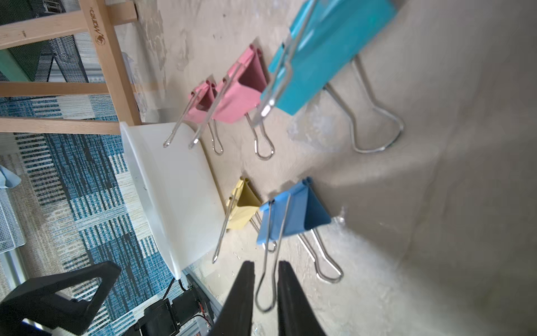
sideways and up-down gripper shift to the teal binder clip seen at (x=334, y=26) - right 2.2 cm and up 9.8 cm
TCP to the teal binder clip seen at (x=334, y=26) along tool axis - 1.0 cm
